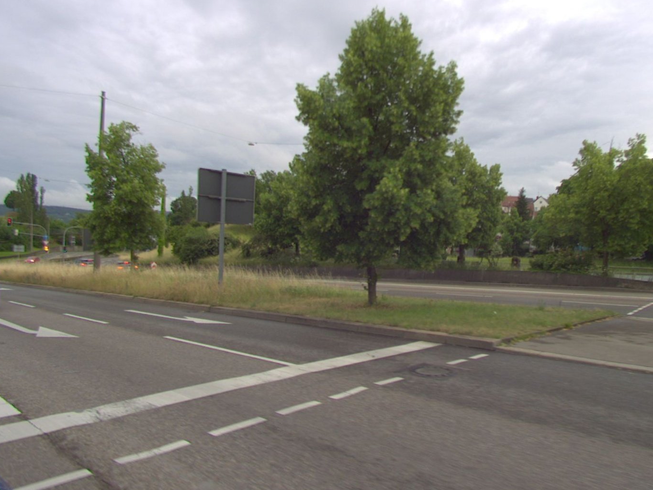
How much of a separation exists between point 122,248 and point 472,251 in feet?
81.3

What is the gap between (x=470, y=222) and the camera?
13775 millimetres

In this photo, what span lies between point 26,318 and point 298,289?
857 centimetres

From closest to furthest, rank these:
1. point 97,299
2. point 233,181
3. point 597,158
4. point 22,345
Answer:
point 22,345
point 233,181
point 97,299
point 597,158

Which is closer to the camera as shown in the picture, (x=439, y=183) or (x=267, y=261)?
(x=439, y=183)

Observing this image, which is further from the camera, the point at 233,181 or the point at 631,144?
the point at 631,144

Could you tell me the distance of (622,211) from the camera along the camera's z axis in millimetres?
25512

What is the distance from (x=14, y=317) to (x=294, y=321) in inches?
312

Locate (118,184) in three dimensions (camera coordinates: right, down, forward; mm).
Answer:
(-10259, -2943, 24932)

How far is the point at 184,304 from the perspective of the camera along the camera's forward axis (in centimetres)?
1646

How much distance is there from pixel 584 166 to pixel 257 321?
969 inches

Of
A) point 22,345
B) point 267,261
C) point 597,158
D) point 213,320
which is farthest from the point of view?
point 267,261

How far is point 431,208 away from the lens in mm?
11551

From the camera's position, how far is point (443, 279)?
34483mm

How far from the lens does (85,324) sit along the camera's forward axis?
39.8ft

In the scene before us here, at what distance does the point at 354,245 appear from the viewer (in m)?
13.2

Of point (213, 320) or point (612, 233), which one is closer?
point (213, 320)

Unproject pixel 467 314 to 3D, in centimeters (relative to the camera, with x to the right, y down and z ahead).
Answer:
(391, 189, 1296)

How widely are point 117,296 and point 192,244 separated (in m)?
42.2

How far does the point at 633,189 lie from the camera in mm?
24958

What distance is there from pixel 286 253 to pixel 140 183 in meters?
28.9

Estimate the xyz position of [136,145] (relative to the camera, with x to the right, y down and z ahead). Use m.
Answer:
(-9.90, -5.04, 26.14)

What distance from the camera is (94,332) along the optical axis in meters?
10.9
